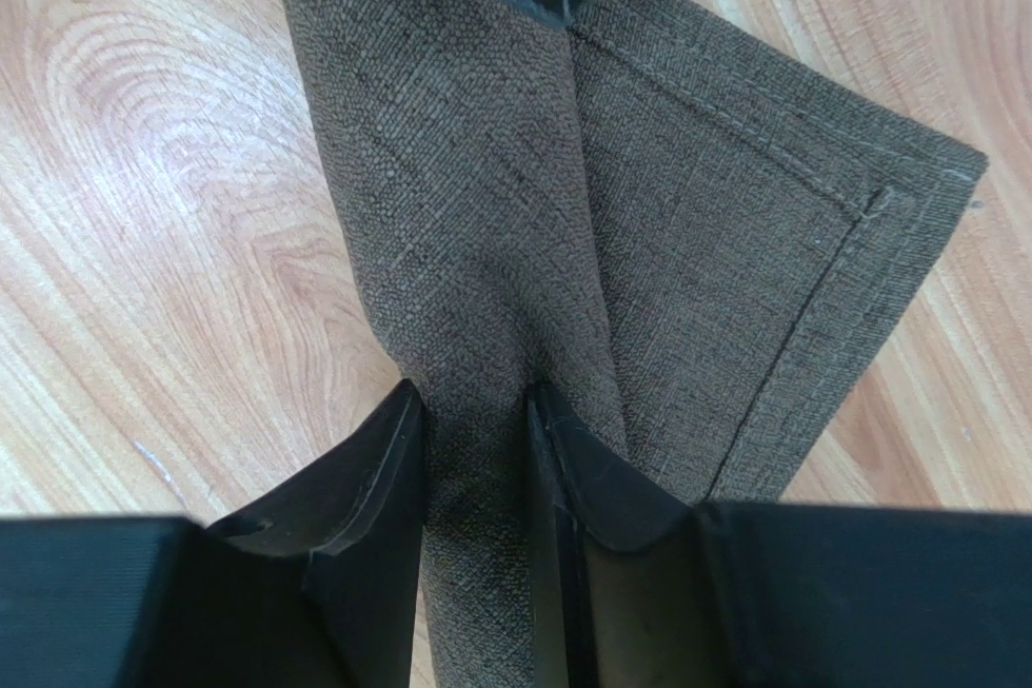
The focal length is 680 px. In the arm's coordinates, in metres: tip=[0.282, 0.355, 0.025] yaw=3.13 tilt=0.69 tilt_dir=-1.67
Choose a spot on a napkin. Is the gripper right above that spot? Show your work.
Napkin: at (472, 180)
Where the gripper would land: (470, 398)
Error right in the image ≈ 0.000 m
Error up in the image ≈ 0.047 m
Image right, in the arm's axes = (cos(yaw), sin(yaw)) = (cos(3.13), sin(3.13)) = (-1.000, 0.012)
Image up, in the arm's axes = (-sin(yaw), cos(yaw)) = (-0.012, -1.000)
Move = error right × image right + error up × image up = 0.000 × (-1.000, 0.012) + 0.047 × (-0.012, -1.000) = (-0.001, -0.047) m
Target = tip + move = (0.282, 0.355) + (-0.001, -0.047) = (0.281, 0.308) m
Length of the move = √((-0.001)² + (-0.047)²) = 0.047 m
Lined up (within 0.02 m)? 0.047 ≥ 0.02, so no
